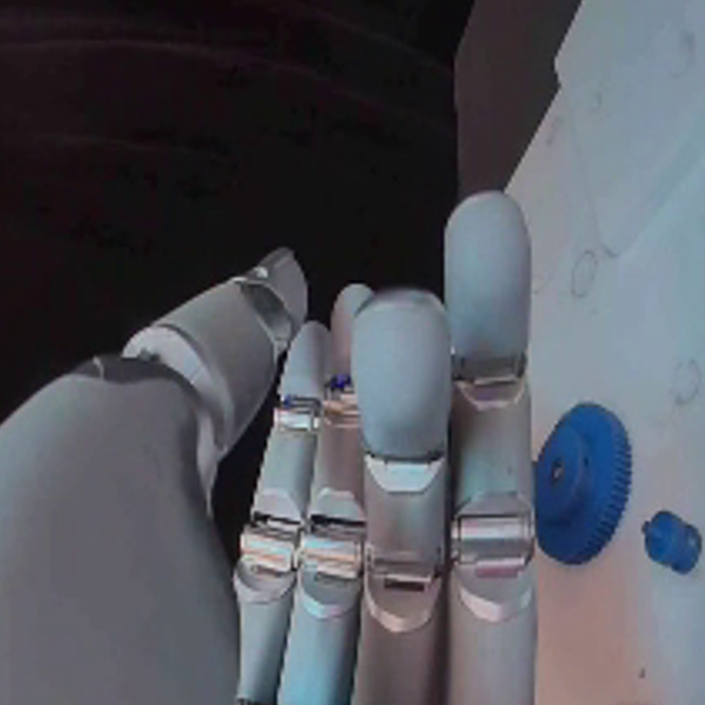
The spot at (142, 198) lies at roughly 31 inches from the camera.
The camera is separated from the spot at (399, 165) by 38 inches.
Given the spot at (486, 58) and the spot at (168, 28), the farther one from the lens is the spot at (168, 28).
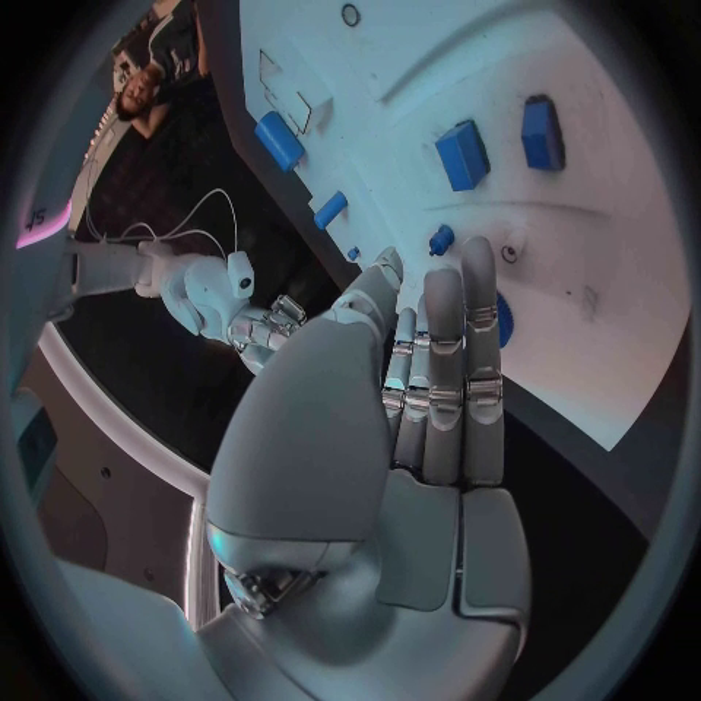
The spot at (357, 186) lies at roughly 7 inches from the camera.
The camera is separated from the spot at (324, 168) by 7 inches.
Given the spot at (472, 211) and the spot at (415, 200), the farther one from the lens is the spot at (415, 200).
